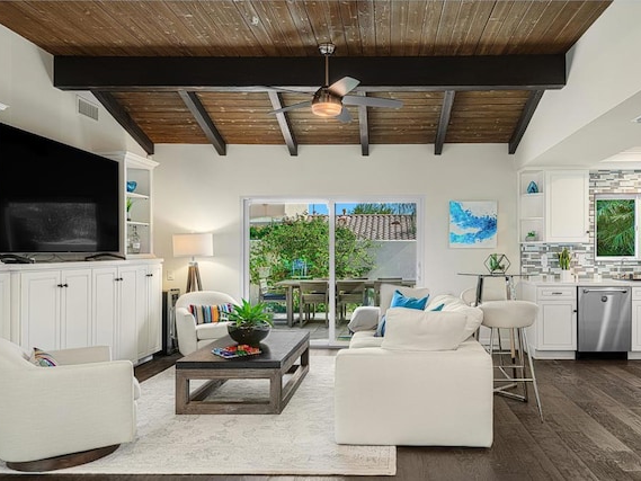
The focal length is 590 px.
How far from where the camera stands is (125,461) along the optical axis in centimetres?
347

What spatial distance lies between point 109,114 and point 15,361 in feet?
12.8

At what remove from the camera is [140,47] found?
535cm

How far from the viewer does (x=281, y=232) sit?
7.72 metres

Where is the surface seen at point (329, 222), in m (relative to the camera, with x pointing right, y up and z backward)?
(0.12, 0.23, -7.62)

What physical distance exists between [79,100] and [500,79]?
4154mm

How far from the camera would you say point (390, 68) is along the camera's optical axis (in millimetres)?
5445

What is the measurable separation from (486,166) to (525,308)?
3.29 m

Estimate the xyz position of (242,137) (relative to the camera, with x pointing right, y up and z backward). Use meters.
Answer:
(-0.98, 1.29, -7.41)

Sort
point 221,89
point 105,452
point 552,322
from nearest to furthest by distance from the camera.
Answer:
point 105,452 → point 221,89 → point 552,322

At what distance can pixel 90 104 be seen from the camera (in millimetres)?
6163

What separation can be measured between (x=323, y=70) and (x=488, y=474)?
3717 millimetres

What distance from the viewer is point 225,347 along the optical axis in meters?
4.90

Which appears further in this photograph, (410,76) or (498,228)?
(498,228)

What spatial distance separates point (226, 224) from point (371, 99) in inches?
135

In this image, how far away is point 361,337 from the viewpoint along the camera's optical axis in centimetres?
533

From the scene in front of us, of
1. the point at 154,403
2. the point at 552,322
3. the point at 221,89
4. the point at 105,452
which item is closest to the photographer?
the point at 105,452

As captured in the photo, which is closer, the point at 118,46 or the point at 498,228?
the point at 118,46

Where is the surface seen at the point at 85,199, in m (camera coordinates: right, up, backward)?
(-2.24, 0.39, -5.61)

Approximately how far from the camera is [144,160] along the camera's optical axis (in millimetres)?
6662

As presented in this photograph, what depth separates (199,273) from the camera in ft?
25.0

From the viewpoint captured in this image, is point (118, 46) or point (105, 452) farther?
point (118, 46)

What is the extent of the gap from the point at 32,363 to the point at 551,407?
3.81m
